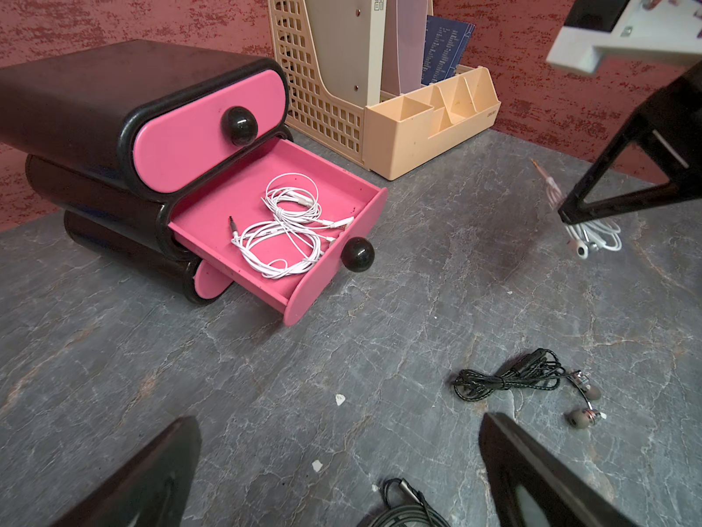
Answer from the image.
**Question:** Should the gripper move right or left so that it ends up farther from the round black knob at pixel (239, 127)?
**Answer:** right

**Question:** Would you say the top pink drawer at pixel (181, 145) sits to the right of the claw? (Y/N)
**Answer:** N

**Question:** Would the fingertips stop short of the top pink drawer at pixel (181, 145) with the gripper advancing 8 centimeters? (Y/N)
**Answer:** Y

